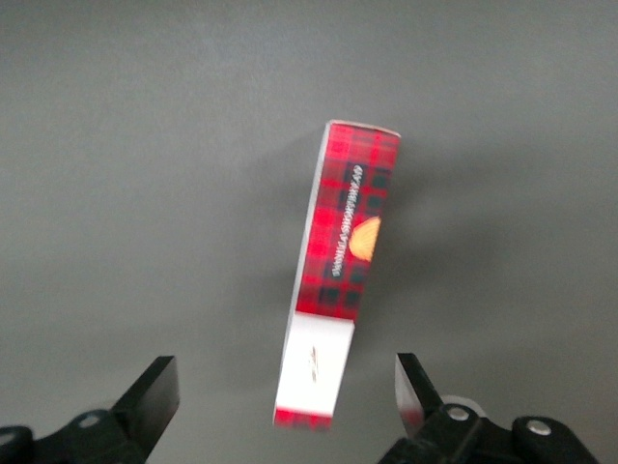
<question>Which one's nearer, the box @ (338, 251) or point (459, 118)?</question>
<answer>box @ (338, 251)</answer>
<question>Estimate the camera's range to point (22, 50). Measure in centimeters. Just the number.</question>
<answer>29.0</answer>
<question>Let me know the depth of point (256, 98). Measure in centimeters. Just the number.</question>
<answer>29.8</answer>
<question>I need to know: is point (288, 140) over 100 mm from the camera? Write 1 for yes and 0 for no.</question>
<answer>1</answer>
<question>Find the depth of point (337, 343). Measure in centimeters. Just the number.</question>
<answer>25.9</answer>
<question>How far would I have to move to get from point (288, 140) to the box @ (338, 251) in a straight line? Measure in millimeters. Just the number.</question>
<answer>116</answer>
